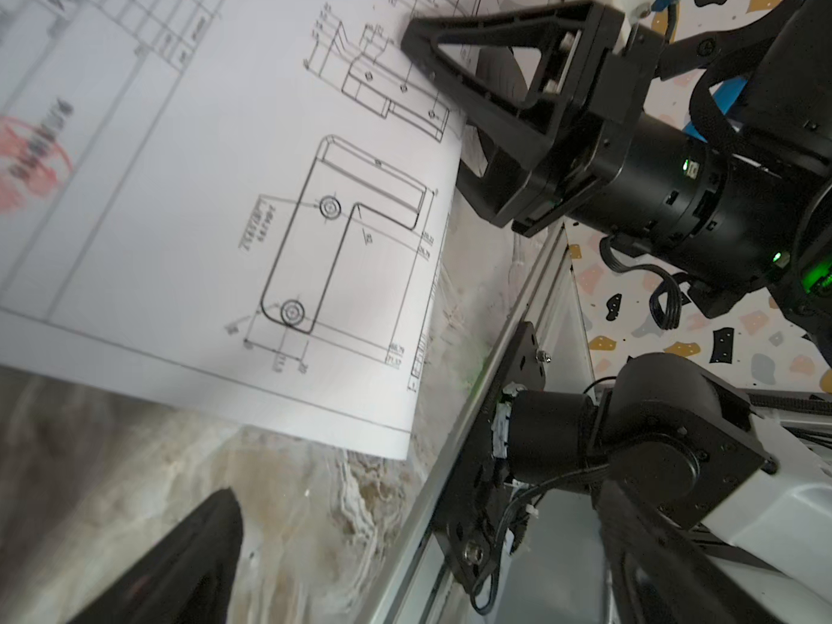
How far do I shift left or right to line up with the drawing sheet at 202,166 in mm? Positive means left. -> 68
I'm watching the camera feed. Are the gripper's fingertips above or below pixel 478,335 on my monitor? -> below
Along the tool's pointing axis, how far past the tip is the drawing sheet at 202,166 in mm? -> 70
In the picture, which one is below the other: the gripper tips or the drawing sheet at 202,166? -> the gripper tips
